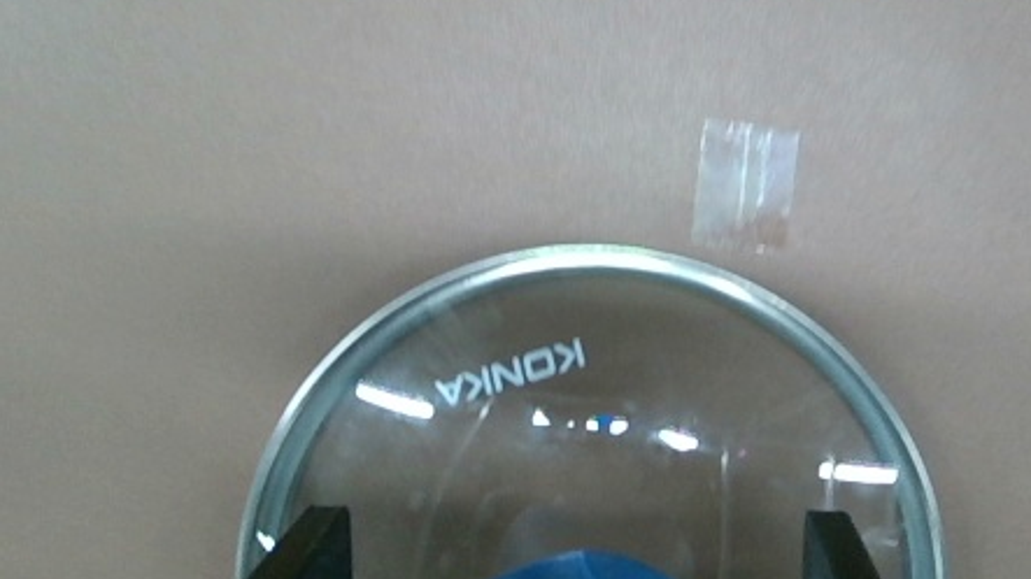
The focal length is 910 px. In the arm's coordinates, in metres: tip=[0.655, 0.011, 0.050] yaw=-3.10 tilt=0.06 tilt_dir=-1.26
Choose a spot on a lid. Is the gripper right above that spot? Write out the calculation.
Lid: pixel (580, 387)
Going straight down, the gripper lands at: (598, 443)
Gap right in the image ≈ -0.004 m
Gap up in the image ≈ 0.013 m
Image right, in the arm's axes = (cos(yaw), sin(yaw)) = (cos(-3.10), sin(-3.10)) = (-0.999, -0.042)
Image up, in the arm's axes = (-sin(yaw), cos(yaw)) = (0.042, -0.999)
Move = gap right × image right + gap up × image up = -0.004 × (-0.999, -0.042) + 0.013 × (0.042, -0.999) = (0.005, -0.013) m
Target = tip + move = (0.655, 0.011) + (0.005, -0.013) = (0.660, -0.002) m
Distance to move = √(0.005² + (-0.013)²) = 0.014 m
Lined up (within 0.02 m)? 0.014 < 0.02, so yes
